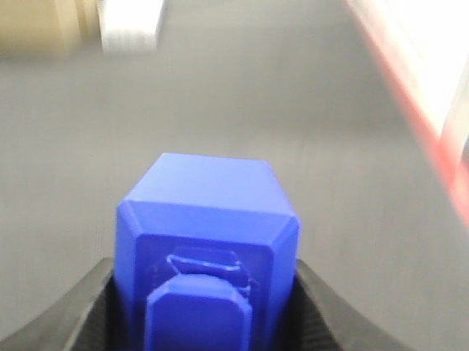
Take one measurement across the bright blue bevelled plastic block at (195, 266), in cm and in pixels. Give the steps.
True size ≈ 4.6 cm
Endpoints: (115, 260), (293, 274)
Size in the image = √((293 - 115)² + (274 - 260)²) = 179 px
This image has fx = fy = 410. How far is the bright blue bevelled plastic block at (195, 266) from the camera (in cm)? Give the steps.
Distance = focal length × true size / size in the image = 410 × 4.6 / 179 = 10.5 cm
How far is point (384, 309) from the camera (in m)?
0.40
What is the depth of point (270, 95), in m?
0.80
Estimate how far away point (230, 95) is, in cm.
81.0
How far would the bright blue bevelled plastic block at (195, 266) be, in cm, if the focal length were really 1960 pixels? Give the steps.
Distance = focal length × true size / size in the image = 1960 × 4.6 / 179 = 50.4 cm
